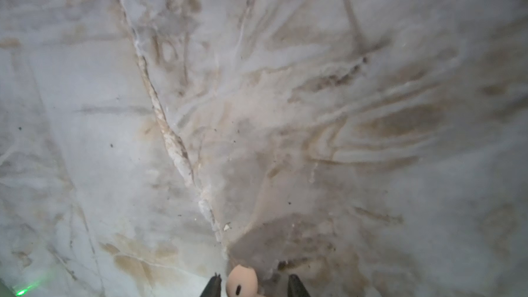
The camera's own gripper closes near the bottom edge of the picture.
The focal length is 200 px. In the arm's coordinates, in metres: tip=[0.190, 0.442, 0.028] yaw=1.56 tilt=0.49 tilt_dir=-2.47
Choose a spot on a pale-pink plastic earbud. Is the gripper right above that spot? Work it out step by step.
Pale-pink plastic earbud: pixel (242, 285)
Going straight down, the gripper lands at: (252, 286)
Error right in the image ≈ -0.004 m
Error up in the image ≈ 0.001 m
Image right, in the arm's axes = (cos(yaw), sin(yaw)) = (cos(1.56), sin(1.56)) = (0.011, 1.000)
Image up, in the arm's axes = (-sin(yaw), cos(yaw)) = (-1.000, 0.011)
Move = error right · image right + error up · image up = -0.004 · (0.011, 1.000) + 0.001 · (-1.000, 0.011) = (-0.001, -0.004) m
Goal = tip + move = (0.190, 0.442) + (-0.001, -0.004) = (0.189, 0.438) m
Length of the move = √((-0.001)² + (-0.004)²) = 0.004 m
Lined up (within 0.02 m)? 0.004 < 0.02, so yes
